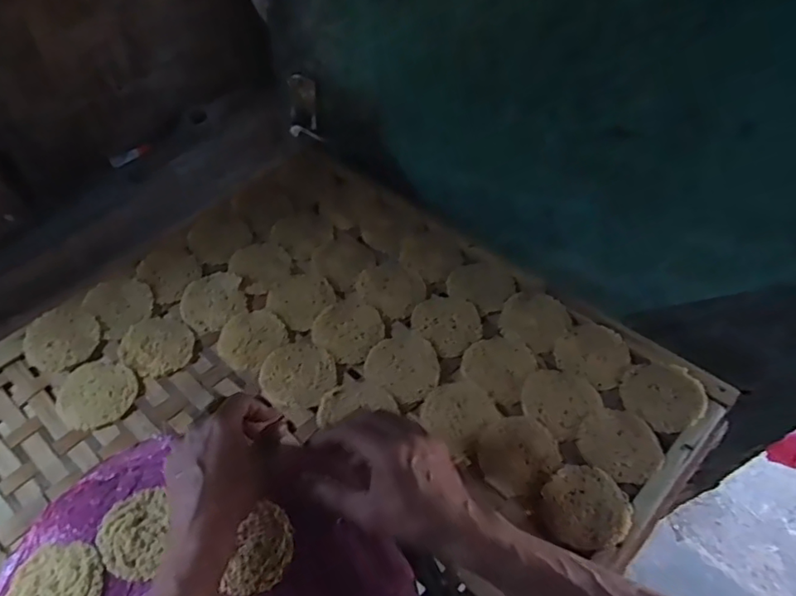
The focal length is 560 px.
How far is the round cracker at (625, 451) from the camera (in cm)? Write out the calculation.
Opposite edges: (583, 420), (658, 469)
Real size ≈ 8.9 cm
Apparent size = sqrt((658 - 583)^2 + (469 - 420)^2) = 90 px
Depth = focal length * real size / apparent size = 560 * 8.9 / 90 = 55.4 cm
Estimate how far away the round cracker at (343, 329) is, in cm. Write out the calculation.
Opposite edges: (376, 309), (334, 358)
Real size ≈ 7.3 cm
Apparent size = sqrt((376 - 334)^2 + (358 - 309)^2) = 65 px
Depth = focal length * real size / apparent size = 560 * 7.3 / 65 = 62.9 cm
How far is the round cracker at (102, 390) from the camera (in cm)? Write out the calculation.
Opposite edges: (55, 393), (138, 393)
Real size ≈ 8.8 cm
Apparent size = 138 - 55 = 83 px
Depth = focal length * real size / apparent size = 560 * 8.8 / 83 = 59.4 cm
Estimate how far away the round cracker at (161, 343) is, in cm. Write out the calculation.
Opposite edges: (117, 349), (194, 349)
Real size ≈ 8.6 cm
Apparent size = 194 - 117 = 77 px
Depth = focal length * real size / apparent size = 560 * 8.6 / 77 = 62.5 cm
